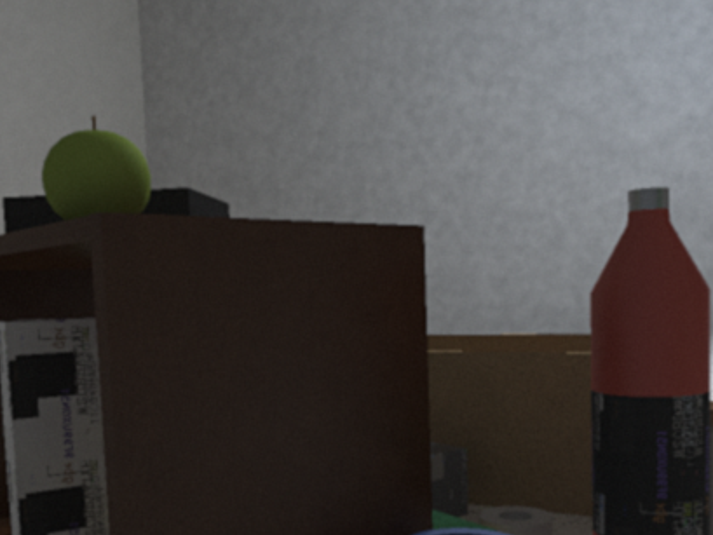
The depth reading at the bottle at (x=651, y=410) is 586mm.
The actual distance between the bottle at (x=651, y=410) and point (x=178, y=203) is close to 411mm.
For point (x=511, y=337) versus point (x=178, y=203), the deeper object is point (x=511, y=337).
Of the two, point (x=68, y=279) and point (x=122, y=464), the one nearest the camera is point (x=122, y=464).
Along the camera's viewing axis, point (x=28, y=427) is 600mm out.
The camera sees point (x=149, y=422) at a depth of 464mm.
